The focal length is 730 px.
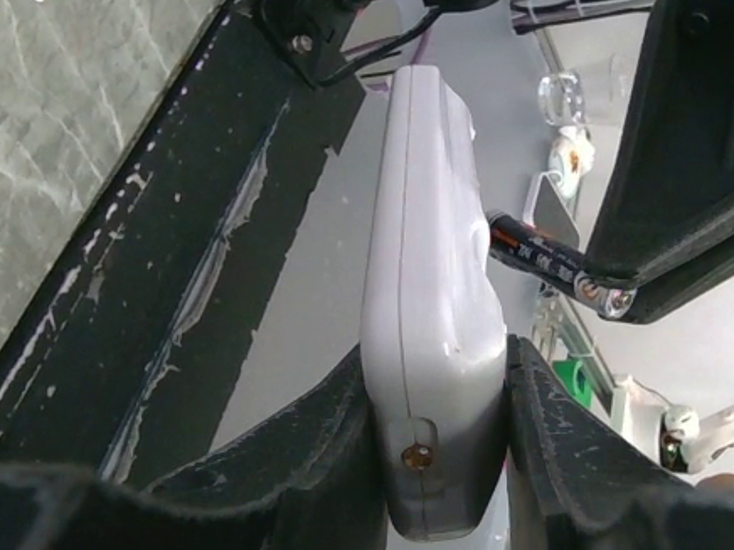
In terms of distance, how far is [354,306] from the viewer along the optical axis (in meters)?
0.533

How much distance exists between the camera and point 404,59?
0.602 metres

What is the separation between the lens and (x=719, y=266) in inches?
5.67

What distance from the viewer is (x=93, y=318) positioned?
1.204 feet

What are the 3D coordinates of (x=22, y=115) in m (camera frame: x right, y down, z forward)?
(-0.149, -0.070, 0.344)

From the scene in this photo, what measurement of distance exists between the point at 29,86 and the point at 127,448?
0.173 m

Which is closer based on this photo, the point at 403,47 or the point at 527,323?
the point at 403,47

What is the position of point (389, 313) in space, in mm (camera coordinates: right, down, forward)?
(4, 6, 106)

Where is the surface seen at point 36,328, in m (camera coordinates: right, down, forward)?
(-0.143, 0.023, 0.345)

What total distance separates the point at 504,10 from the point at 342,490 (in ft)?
2.597

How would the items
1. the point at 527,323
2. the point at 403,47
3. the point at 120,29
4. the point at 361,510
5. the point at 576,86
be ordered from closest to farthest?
the point at 361,510
the point at 120,29
the point at 403,47
the point at 527,323
the point at 576,86

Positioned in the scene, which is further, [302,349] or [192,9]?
[302,349]

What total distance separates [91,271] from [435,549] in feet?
1.267

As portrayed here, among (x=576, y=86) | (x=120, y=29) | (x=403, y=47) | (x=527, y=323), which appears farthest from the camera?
(x=576, y=86)

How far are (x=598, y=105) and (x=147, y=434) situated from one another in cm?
67.8

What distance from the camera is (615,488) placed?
0.234ft

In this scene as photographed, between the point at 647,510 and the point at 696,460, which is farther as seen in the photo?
the point at 696,460

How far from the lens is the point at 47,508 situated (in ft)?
0.122

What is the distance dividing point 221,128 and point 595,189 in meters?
0.704

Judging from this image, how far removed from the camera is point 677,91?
0.158 m

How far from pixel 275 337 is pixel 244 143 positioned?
0.390 feet

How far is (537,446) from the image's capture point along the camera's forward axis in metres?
0.086

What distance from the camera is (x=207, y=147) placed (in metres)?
0.429
